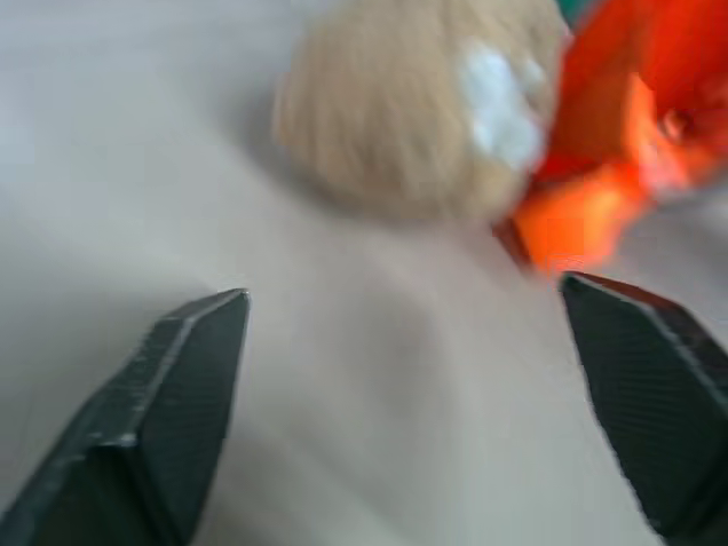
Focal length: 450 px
Q1. Using depth, how far is pixel (168, 346) from pixel (563, 289)?
A1. Roughly 3.3 in

Q2. What's the depth to pixel (400, 504)?
A2. Roughly 4.2 in

Q3. Pixel (345, 446) is less than 10 in from camera, true? (yes/no)
A3. Yes

Q4. Going by depth from the camera, is pixel (306, 294) the nearer one relative to pixel (563, 289)? (yes/no)
A4. No

Q5. What distance is pixel (168, 346) from the camera at?
A5. Roughly 2.6 in

Q6. need distance pixel (400, 504) to pixel (635, 317)
A6. Roughly 2.7 in

Q7. If I'm looking through this camera, how far away is pixel (176, 369)?
A7. Roughly 2.6 in

